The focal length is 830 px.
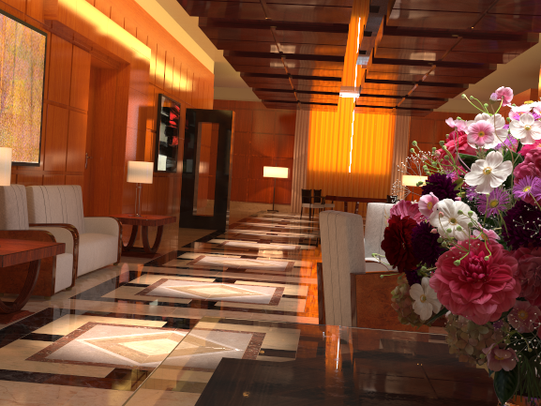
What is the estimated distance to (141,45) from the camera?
13.0 m

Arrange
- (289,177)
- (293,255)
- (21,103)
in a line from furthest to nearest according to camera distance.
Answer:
1. (289,177)
2. (293,255)
3. (21,103)

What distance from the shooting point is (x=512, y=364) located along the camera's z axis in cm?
152

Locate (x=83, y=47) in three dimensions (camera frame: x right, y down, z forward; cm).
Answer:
(-239, -199, 1059)

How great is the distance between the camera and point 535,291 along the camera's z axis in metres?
1.46

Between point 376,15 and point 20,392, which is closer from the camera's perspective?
point 20,392

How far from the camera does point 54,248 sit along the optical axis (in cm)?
653

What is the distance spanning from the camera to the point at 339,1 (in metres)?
9.73

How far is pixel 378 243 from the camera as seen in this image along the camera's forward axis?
900 cm

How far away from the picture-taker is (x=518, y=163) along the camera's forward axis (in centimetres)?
161

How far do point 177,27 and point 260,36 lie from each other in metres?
4.87

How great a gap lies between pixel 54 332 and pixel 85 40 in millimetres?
5503

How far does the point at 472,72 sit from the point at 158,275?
818 centimetres

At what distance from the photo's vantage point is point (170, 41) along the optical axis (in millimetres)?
16128

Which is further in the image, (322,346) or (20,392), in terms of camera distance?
(20,392)

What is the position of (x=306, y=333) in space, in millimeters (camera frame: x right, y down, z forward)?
(100, 367, 2344)

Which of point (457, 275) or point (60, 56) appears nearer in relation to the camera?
point (457, 275)

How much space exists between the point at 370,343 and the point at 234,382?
0.62m

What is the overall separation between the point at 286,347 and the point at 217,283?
6.82 meters

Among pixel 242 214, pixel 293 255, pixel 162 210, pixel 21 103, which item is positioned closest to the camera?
pixel 21 103

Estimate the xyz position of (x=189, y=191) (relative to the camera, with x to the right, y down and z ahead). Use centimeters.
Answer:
(-168, -24, 1728)

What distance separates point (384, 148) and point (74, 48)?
19.3 meters

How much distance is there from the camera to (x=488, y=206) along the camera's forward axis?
1.44m
